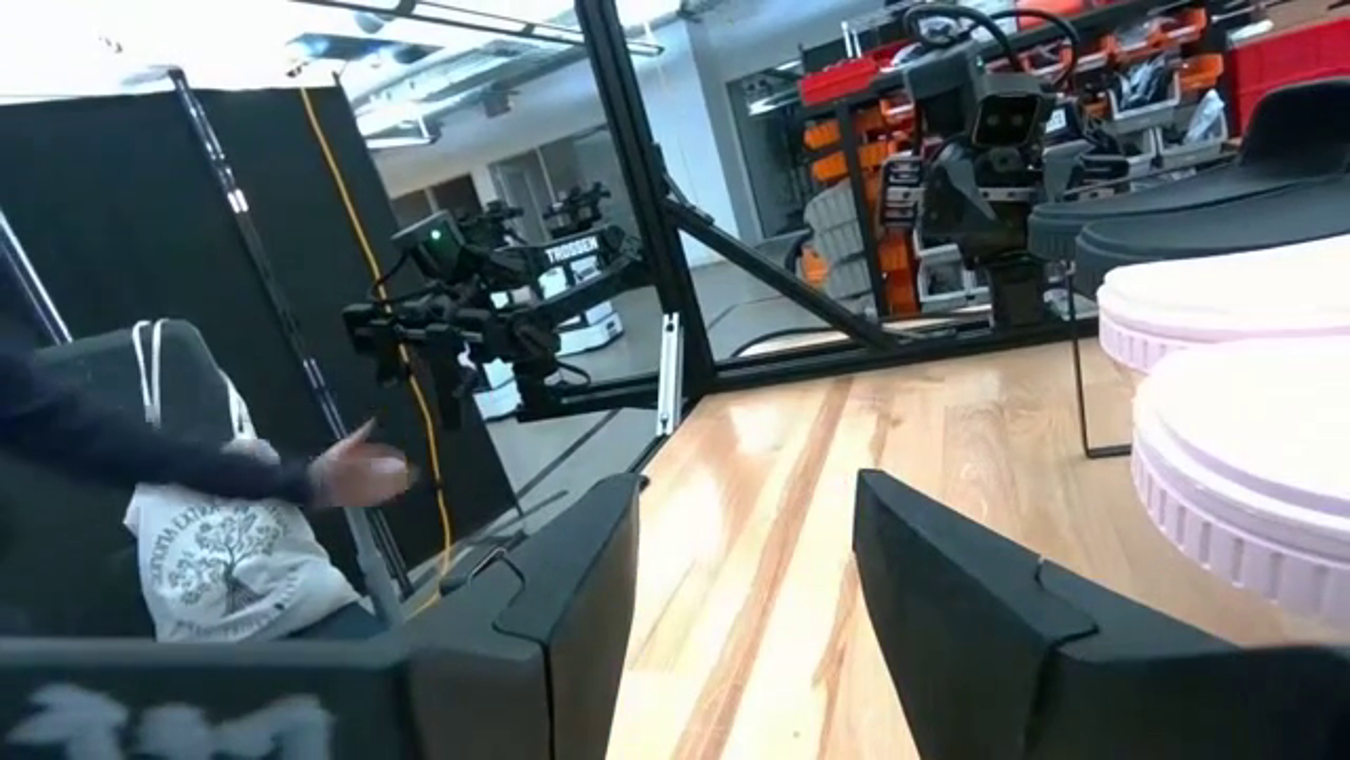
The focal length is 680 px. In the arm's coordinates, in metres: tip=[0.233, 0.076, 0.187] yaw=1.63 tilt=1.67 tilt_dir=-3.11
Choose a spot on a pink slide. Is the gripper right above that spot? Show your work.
Pink slide: pixel (1245, 457)
Where the gripper would land: below the picture
Gap right in the picture ≈ 0.088 m
Gap up in the picture ≈ 0.013 m
Picture right, in the arm's axes = (cos(yaw), sin(yaw)) = (cos(1.63), sin(1.63)) = (-0.059, 0.998)
Picture up, in the arm's axes = (-sin(yaw), cos(yaw)) = (-0.998, -0.059)
Move = gap right × picture right + gap up × picture up = 0.088 × (-0.059, 0.998) + 0.013 × (-0.998, -0.059) = (-0.018, 0.087) m
New position = tip + move = (0.233, 0.076) + (-0.018, 0.087) = (0.215, 0.163) m
Length of the move = √((-0.018)² + 0.087²) = 0.089 m
Lined up (within 0.02 m)? 0.089 ≥ 0.02, so no
